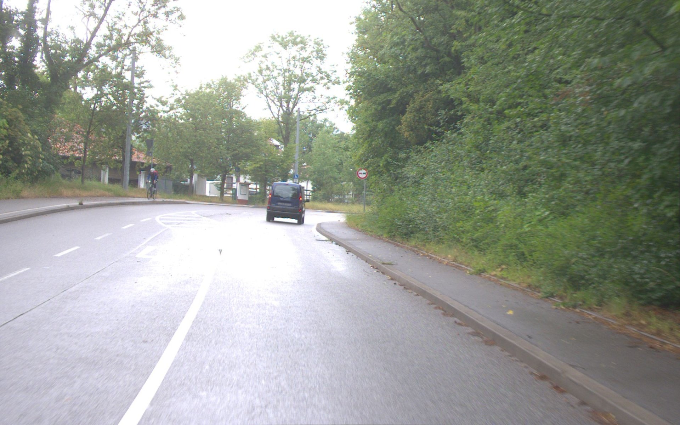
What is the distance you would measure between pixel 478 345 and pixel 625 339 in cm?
142

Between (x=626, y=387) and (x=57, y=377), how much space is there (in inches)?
171

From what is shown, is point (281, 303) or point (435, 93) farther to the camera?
point (435, 93)

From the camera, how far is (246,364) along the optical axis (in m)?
10.4

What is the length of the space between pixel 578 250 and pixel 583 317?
1.90m

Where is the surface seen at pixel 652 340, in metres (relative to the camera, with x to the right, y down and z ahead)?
(3.04, 1.26, 11.72)

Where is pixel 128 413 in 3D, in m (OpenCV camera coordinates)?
(-1.38, 1.35, 8.04)

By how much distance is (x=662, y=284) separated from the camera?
13.3 m

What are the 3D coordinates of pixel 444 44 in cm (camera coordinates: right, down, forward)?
(335, -510, 3798)

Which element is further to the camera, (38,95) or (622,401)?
(38,95)

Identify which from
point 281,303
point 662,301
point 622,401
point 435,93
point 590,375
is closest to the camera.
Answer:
point 622,401

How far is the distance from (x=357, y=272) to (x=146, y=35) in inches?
1668

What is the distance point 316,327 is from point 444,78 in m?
24.2

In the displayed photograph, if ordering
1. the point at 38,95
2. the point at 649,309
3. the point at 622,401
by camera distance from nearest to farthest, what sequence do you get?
1. the point at 622,401
2. the point at 649,309
3. the point at 38,95

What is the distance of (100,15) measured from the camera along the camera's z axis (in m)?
62.1

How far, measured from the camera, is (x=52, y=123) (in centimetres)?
5502

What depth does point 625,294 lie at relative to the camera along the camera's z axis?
45.5ft

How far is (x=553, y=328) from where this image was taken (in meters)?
12.5

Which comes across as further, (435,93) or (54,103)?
(54,103)

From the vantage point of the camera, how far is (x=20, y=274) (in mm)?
18036

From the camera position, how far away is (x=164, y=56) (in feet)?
212

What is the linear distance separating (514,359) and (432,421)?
119 inches

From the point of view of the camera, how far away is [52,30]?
66.1 m
